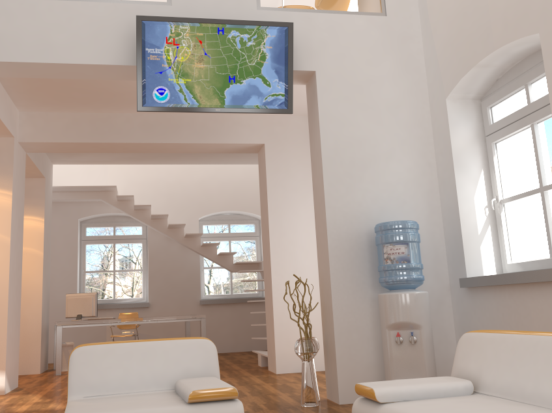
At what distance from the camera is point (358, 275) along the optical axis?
5.16 metres

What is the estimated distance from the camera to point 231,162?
1030cm

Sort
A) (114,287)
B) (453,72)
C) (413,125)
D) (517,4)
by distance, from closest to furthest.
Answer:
1. (517,4)
2. (453,72)
3. (413,125)
4. (114,287)

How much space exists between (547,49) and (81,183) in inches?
354

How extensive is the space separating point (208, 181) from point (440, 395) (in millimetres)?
9036

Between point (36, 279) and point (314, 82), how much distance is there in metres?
5.68

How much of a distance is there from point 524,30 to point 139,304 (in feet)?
27.8

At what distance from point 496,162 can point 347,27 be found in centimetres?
188

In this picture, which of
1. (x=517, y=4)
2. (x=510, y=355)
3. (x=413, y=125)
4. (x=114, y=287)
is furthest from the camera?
(x=114, y=287)

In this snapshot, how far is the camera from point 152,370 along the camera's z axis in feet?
11.6

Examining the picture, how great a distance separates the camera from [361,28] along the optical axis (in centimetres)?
561

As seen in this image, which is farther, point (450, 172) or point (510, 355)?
point (450, 172)

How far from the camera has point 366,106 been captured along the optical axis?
17.9 ft

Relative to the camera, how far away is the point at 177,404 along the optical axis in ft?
10.0

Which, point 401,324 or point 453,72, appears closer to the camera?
point 401,324

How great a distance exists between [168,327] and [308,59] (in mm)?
6989

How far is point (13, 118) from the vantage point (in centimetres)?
683

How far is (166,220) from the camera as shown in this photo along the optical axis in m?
10.6

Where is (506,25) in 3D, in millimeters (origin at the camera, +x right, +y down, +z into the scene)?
(1746, -1378, 4425)

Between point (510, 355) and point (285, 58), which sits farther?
point (285, 58)

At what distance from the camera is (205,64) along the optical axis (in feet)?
16.5

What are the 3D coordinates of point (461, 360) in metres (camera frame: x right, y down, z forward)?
(1.00, 0.83, 3.20)

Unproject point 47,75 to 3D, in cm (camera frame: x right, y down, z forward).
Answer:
(-207, -120, 515)
